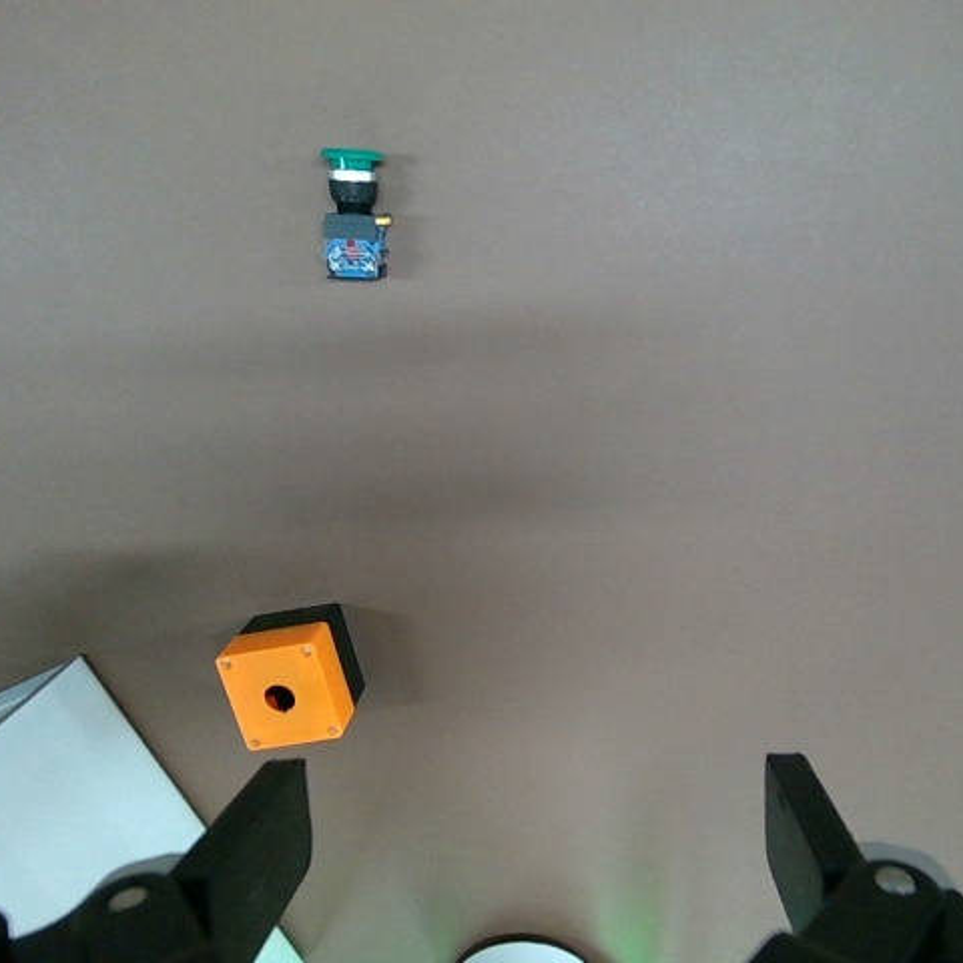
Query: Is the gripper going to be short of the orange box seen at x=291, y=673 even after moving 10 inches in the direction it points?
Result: yes
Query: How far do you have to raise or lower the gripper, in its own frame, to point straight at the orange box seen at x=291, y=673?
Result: down 4.5 inches
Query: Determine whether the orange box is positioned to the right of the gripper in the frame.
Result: no
